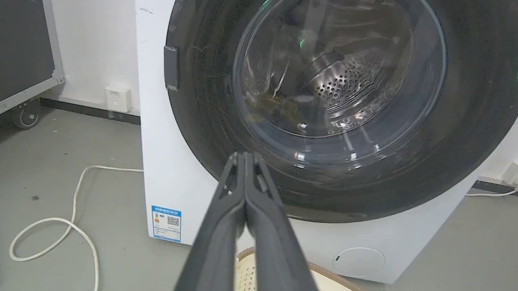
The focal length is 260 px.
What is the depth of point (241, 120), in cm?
45.4
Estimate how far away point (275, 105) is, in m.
0.47
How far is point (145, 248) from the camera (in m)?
0.65
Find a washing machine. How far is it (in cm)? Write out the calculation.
Pixel: (353, 66)
Edge pixels: (141, 120), (515, 120)
Span in pixels = 515 - 141 = 374 px
Physical span ≈ 56.9 cm
Depth = focal length × physical span / span in pixels = 260 × 56.9 / 374 = 39.6 cm
